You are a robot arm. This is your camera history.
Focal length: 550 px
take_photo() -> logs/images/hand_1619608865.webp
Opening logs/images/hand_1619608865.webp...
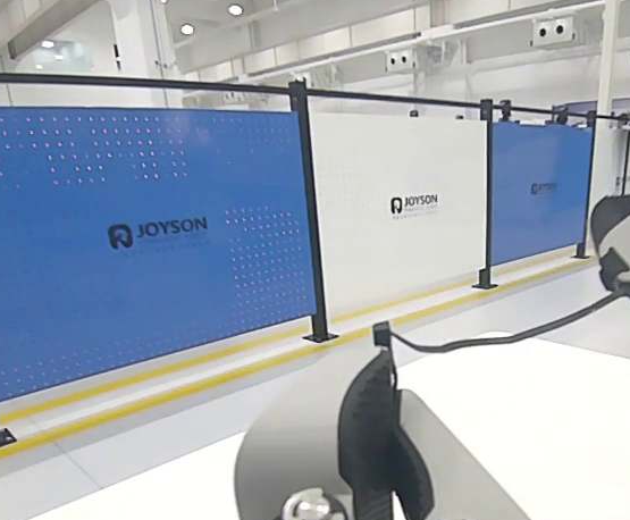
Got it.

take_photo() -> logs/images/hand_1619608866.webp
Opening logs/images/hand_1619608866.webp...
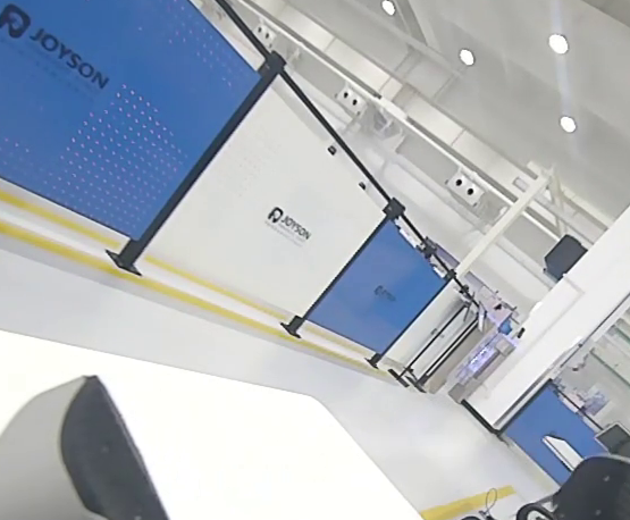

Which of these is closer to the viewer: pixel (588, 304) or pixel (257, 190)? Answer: pixel (257, 190)
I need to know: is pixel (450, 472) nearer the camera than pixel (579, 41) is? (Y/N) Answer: Y
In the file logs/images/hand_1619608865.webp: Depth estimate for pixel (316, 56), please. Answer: 6.23 metres
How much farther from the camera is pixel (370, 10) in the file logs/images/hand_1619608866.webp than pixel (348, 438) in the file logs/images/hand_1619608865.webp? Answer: 5.80 metres
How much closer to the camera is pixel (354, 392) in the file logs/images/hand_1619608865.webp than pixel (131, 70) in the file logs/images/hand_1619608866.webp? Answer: 2.09 metres
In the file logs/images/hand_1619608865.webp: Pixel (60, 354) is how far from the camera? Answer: 2.01 metres
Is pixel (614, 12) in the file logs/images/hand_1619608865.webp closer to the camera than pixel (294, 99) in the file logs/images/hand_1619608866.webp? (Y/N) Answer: N
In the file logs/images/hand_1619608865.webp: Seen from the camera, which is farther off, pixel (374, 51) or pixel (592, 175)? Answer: pixel (374, 51)
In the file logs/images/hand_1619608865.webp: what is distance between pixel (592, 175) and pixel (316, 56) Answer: 3.37 metres
